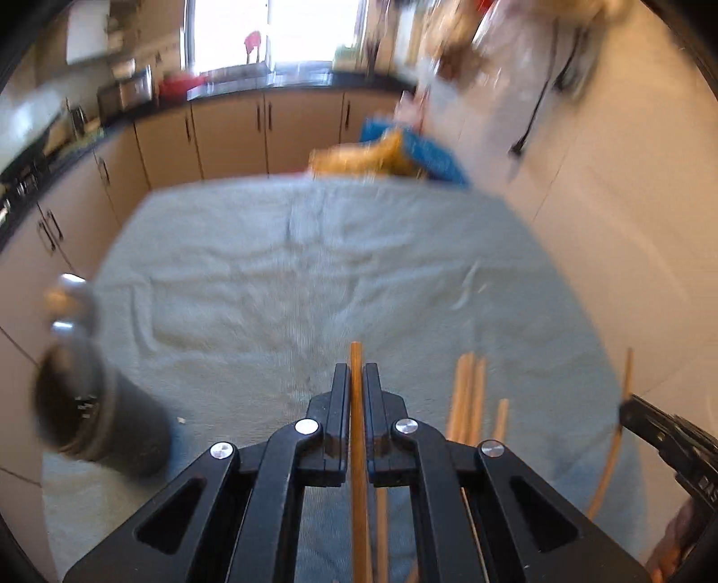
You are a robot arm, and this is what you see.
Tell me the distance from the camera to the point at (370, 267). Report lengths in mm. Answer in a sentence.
The estimated depth of the point at (370, 267) from the camera is 312 mm.
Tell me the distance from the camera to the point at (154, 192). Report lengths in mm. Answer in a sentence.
The estimated depth of the point at (154, 192) from the camera is 1170 mm.
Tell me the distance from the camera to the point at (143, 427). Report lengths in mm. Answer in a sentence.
The estimated depth of the point at (143, 427) from the camera is 126 mm.
